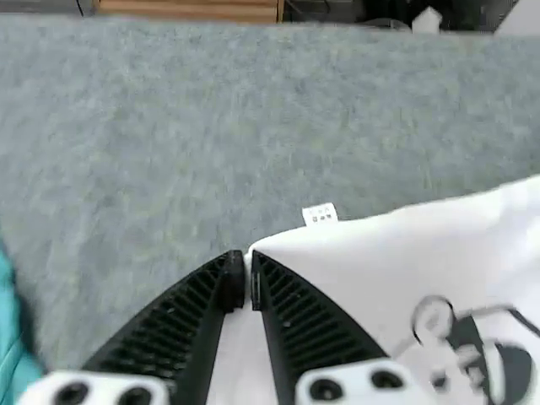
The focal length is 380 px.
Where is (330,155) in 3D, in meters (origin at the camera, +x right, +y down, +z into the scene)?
(0.052, -0.032, 0.288)

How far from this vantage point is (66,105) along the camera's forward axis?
1.006 feet

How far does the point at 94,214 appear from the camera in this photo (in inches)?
10.59

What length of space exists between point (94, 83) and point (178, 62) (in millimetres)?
71

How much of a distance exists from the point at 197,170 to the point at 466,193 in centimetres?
19.4

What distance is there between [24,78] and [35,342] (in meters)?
0.213

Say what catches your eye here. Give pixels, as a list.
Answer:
- white shirt [405,270]

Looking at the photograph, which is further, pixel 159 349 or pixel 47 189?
pixel 47 189

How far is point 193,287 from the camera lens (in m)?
0.112

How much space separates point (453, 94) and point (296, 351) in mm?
295

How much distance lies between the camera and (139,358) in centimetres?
8.3

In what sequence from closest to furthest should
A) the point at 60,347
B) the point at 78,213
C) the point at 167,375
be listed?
the point at 167,375 < the point at 60,347 < the point at 78,213

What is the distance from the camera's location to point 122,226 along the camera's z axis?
0.266 m

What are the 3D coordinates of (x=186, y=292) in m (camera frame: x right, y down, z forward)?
(-0.021, 0.027, 0.109)

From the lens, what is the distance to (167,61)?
32.4 cm

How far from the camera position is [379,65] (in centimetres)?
32.2

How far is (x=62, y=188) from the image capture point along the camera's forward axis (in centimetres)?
27.7

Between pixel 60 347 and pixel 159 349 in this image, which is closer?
pixel 159 349
